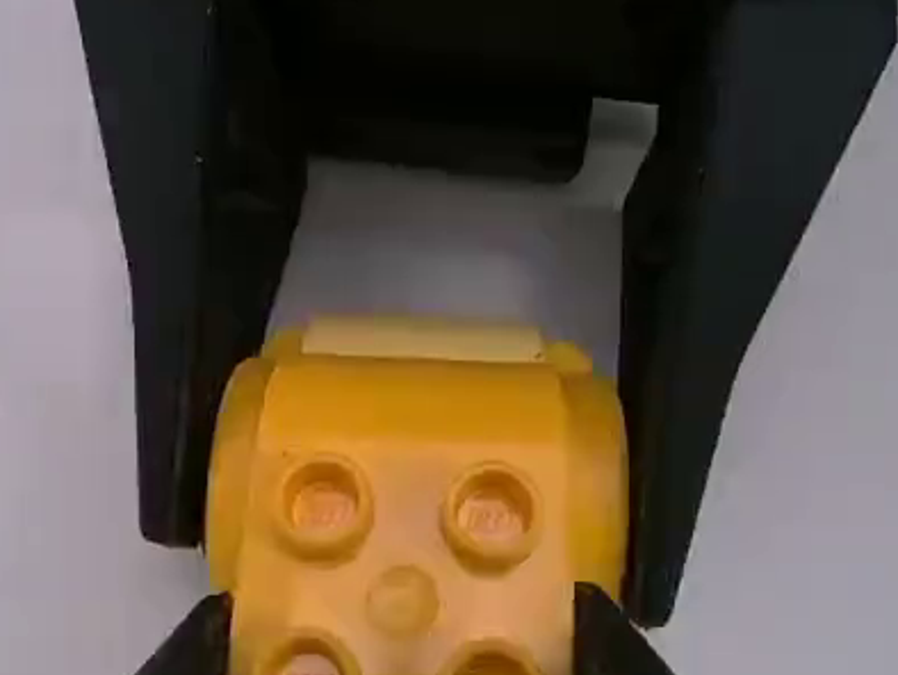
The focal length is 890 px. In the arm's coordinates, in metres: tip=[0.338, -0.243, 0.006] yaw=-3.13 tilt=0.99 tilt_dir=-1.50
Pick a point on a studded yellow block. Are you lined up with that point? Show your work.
Studded yellow block: at (415, 495)
Going straight down, the gripper lands at: (397, 639)
Gap right in the image ~ 0.002 m
Gap up in the image ~ 0.013 m
Image right, in the arm's axes = (cos(yaw), sin(yaw)) = (cos(-3.13), sin(-3.13)) = (-1.000, -0.012)
Image up, in the arm's axes = (-sin(yaw), cos(yaw)) = (0.012, -1.000)
Move = gap right * image right + gap up * image up = 0.002 * (-1.000, -0.012) + 0.013 * (0.012, -1.000) = (-0.002, -0.013) m
Target = tip + move = (0.338, -0.243) + (-0.002, -0.013) = (0.336, -0.256) m
Distance to move = sqrt((-0.002)**2 + (-0.013)**2) = 0.013 m
Lined up (within 0.02 m)? 0.013 < 0.02, so yes
